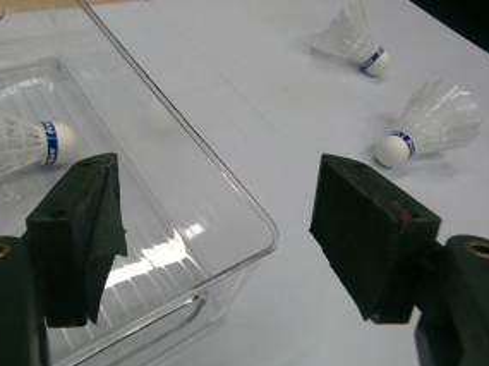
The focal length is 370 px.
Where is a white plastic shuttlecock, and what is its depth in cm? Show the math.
Location: (438, 124)
Opposite edges: (415, 93), (433, 151)
Size in pixels = sqrt((433 - 415)^2 + (151 - 93)^2) = 61 px
True size ≈ 5.1 cm
Distance = focal length * true size / size in pixels = 370 * 5.1 / 61 = 30.9 cm
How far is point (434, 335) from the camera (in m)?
0.072
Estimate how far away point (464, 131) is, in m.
0.299
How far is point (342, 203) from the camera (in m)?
0.096
